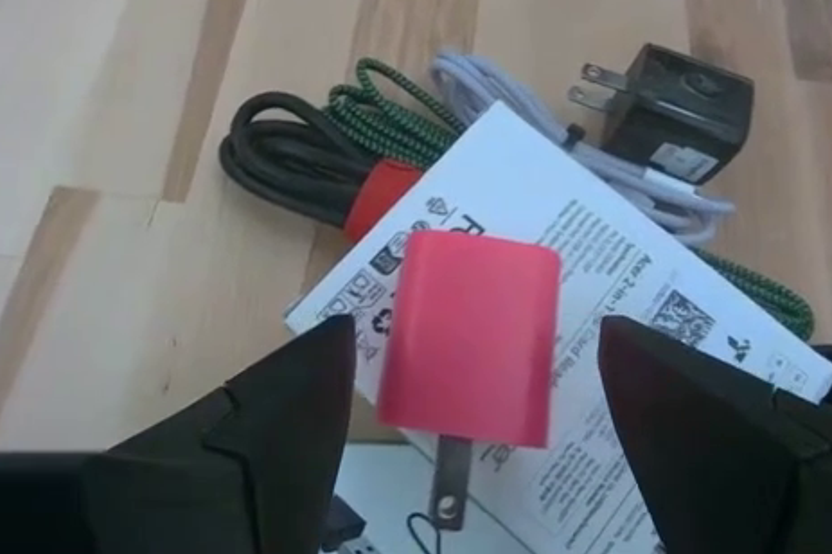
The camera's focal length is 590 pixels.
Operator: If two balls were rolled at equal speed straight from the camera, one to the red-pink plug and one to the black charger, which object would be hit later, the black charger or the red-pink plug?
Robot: the black charger
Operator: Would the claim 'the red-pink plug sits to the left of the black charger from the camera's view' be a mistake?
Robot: no
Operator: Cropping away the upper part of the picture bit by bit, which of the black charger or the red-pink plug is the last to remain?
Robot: the red-pink plug
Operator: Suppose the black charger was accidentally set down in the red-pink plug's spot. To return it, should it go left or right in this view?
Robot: right
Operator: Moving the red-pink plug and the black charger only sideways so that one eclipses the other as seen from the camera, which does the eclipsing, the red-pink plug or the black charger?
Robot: the red-pink plug
